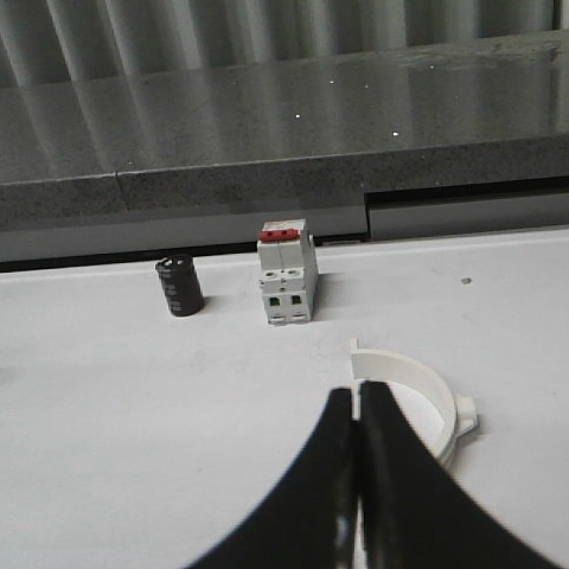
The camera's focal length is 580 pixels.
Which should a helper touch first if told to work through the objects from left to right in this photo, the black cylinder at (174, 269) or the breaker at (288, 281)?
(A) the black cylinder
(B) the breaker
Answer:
A
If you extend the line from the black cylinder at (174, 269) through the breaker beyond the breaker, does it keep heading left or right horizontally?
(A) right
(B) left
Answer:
A
